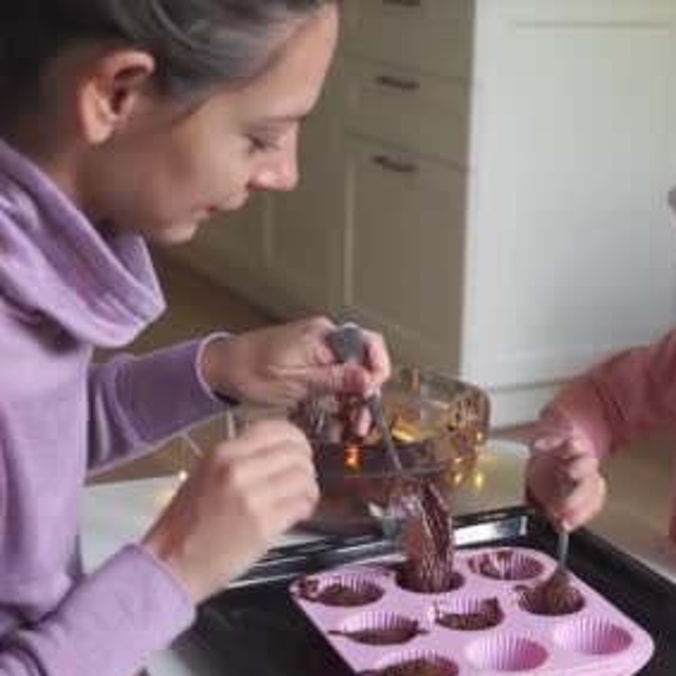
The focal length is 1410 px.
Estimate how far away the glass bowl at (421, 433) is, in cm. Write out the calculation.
Edges: (291, 415), (490, 415)
Real size ≈ 16.4 cm
Size in pixels = 490 − 291 = 199 px
Depth = focal length × real size / size in pixels = 1410 × 16.4 / 199 = 116.2 cm
